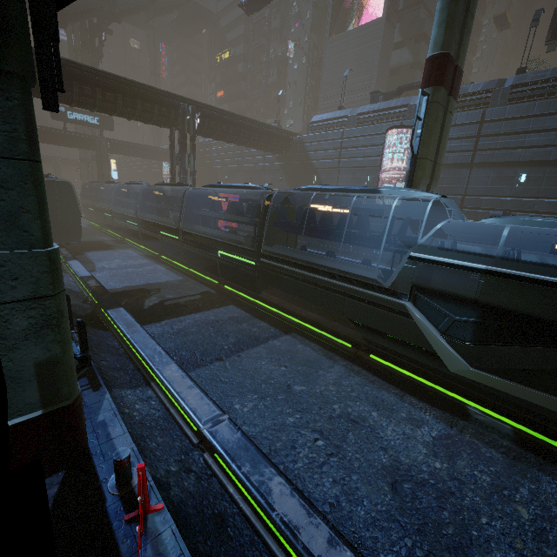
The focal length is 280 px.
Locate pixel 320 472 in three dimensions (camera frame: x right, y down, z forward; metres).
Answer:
(0.92, 4.22, 6.07)

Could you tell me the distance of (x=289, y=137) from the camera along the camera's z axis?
32375 mm

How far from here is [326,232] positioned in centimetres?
1031

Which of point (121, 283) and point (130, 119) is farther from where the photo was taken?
point (130, 119)

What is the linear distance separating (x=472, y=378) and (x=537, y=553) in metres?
3.36

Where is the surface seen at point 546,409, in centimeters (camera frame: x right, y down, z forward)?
(639, 312, 663)

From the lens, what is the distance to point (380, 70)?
119ft

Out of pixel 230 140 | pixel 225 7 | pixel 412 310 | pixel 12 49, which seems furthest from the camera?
pixel 225 7

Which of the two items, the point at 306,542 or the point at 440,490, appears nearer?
the point at 306,542

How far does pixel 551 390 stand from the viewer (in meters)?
6.42

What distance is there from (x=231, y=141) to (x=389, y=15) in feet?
88.1

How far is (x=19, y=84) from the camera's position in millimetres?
3238

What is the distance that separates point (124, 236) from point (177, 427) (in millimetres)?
30282

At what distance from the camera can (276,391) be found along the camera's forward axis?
28.0 feet

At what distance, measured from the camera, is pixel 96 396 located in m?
6.25

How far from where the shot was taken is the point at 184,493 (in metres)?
5.08

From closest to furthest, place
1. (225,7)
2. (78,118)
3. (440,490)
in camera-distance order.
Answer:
(440,490) → (78,118) → (225,7)

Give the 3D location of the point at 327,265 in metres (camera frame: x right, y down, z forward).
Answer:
(1.76, -0.48, 9.98)

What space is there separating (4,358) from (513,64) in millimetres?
116295

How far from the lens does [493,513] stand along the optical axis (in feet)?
18.1

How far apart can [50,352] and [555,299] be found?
9.44m

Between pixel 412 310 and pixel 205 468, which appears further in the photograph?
pixel 412 310

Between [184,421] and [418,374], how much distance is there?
7.50 metres
